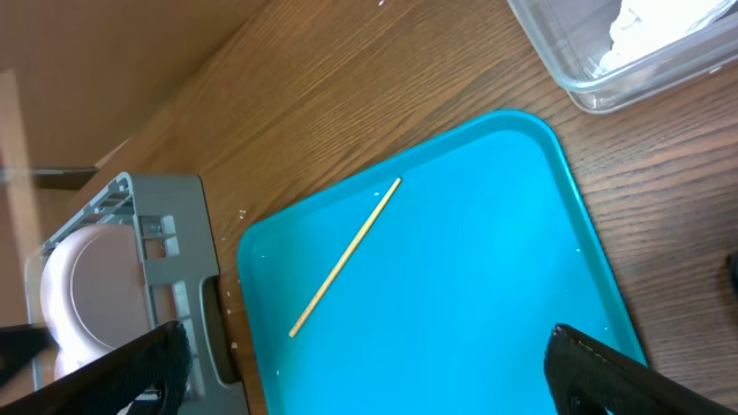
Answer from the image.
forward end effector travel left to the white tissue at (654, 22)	20.0 cm
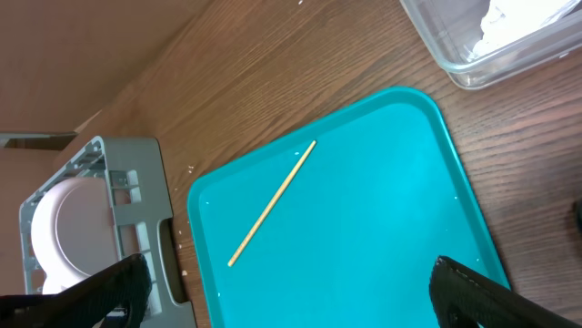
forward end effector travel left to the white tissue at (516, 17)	20.0 cm
